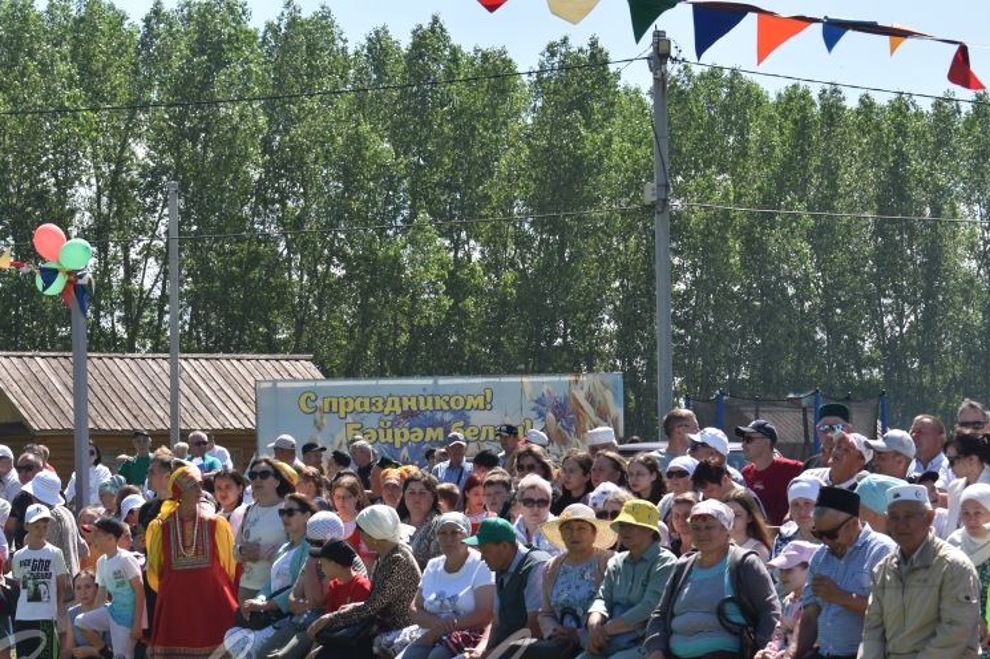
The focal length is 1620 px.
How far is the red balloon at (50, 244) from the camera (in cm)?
1593.0
